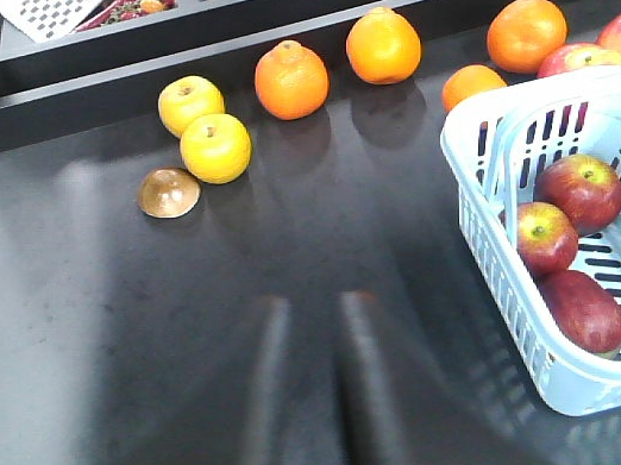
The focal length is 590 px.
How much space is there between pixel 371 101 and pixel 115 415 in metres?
0.469

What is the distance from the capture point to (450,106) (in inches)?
26.58

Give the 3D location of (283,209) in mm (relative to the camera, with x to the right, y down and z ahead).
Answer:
(-31, -26, 669)

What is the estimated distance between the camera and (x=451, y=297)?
0.581 metres

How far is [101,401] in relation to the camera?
566mm

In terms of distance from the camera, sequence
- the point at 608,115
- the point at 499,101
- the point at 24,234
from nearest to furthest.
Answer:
the point at 499,101 → the point at 608,115 → the point at 24,234

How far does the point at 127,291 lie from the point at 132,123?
0.269 metres

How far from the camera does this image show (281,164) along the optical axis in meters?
0.712

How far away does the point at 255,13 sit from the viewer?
0.831 metres

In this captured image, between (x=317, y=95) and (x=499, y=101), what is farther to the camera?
(x=317, y=95)

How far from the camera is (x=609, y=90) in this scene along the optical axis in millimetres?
436

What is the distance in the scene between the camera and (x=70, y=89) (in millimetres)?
743

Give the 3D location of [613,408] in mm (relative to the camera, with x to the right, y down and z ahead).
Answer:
(251, 145, 504)

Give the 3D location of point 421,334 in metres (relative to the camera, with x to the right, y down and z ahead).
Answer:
(0.104, 0.096, 0.562)

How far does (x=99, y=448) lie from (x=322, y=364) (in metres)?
0.209

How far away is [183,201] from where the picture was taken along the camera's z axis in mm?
681

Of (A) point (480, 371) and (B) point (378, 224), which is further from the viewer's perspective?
(B) point (378, 224)

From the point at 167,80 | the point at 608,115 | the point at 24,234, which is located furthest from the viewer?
the point at 167,80

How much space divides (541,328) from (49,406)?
0.443 metres

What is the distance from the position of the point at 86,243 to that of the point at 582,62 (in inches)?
23.06

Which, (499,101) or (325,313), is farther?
(325,313)

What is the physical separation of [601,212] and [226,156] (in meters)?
0.386

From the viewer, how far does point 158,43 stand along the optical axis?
834mm
